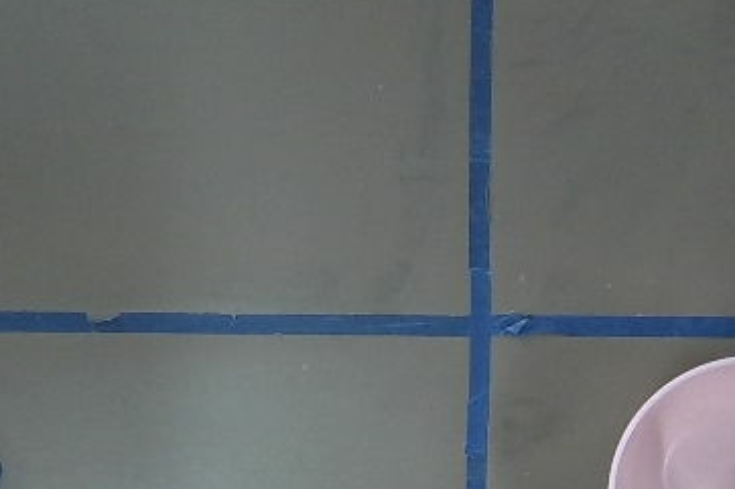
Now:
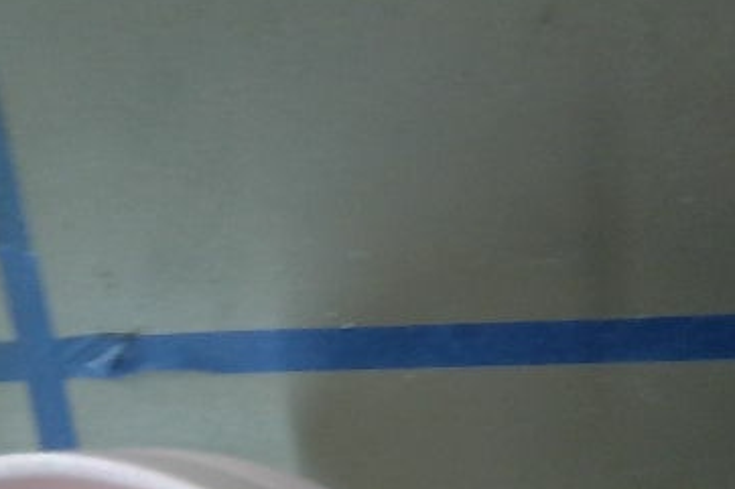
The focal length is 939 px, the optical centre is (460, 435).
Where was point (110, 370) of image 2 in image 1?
[518, 333]
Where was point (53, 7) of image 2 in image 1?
[525, 165]
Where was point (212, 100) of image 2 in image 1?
[591, 210]
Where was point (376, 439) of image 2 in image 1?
[645, 373]
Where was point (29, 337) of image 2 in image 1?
[478, 315]
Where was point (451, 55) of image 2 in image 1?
[701, 200]
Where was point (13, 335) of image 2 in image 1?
[469, 313]
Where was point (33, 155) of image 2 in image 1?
[500, 228]
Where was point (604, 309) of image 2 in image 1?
out of view
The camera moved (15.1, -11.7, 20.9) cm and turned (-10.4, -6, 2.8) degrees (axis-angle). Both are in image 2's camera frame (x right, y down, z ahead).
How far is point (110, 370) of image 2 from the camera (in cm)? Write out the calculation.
Same point in image 1: (518, 333)
Lens distortion: small
Corrected for the turn = (518, 333) rotated by (10.4, 6, -2.8) degrees = (612, 147)
Shift in x = 612 - 110 = 502 px
Pixels from centre = 612 - 460 = 152 px
Depth = (focal length × move right - pixels from centre × move ahead) / shift = (939 × 15.1 - 152 × 20.9) / 502 = (14178.9 - 3176.8) / 502 = 11002.1 / 502 = 21.9 cm
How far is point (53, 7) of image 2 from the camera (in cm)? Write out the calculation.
Same point in image 1: (525, 165)
Lens distortion: small
Corrected for the turn = (525, 165) rotated by (10.4, 6, -2.8) degrees = (615, -43)
Shift in x = 615 - 53 = 562 px
Pixels from centre = 615 - 460 = 155 px
Depth = (focal length × move right - pixels from centre × move ahead) / shift = (939 × 15.1 - 155 × 20.9) / 562 = (14178.9 - 3239.5) / 562 = 10939.4 / 562 = 19.5 cm
